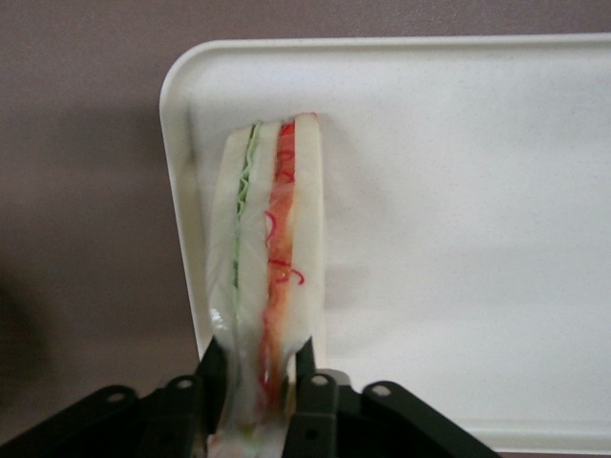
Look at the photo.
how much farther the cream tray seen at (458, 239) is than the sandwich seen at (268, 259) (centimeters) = 7.1
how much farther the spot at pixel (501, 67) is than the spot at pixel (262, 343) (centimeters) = 4.4
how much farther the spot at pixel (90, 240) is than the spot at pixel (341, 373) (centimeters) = 3.1
